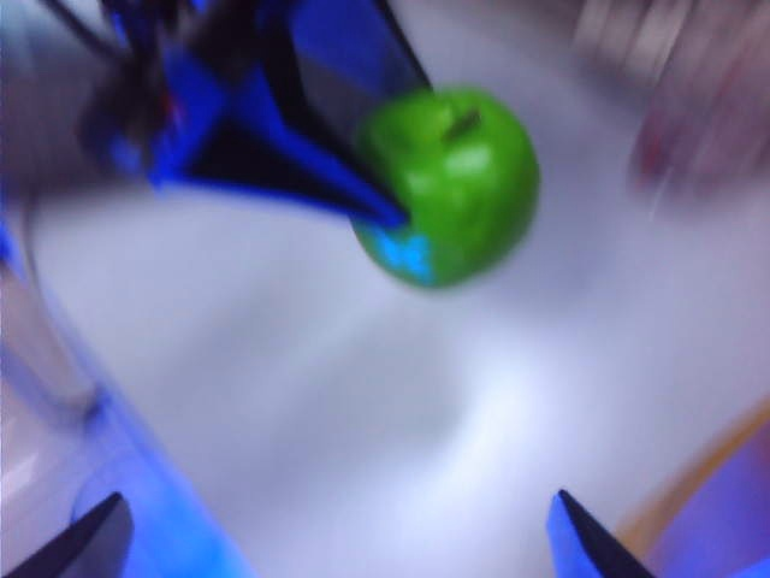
How close are the fingertips to the apple at <463, 181>, distance-wise? [mm] Return JSON. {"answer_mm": 134}
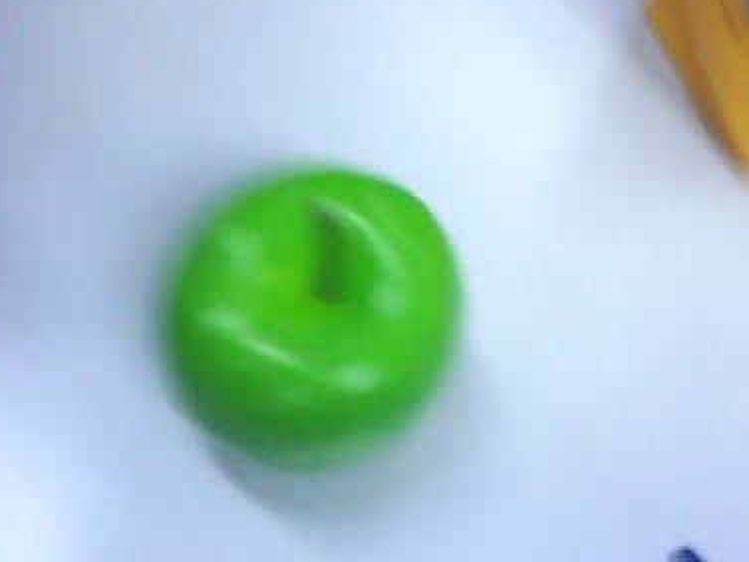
How close are the fingertips to the apple, distance-wise? [mm] Return JSON. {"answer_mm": 118}
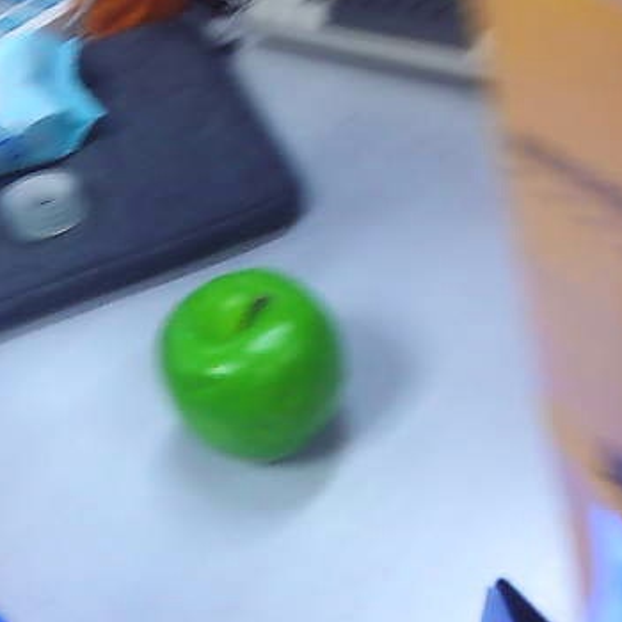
How close are the fingertips to the apple, distance-wise? [mm] Return JSON. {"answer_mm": 227}
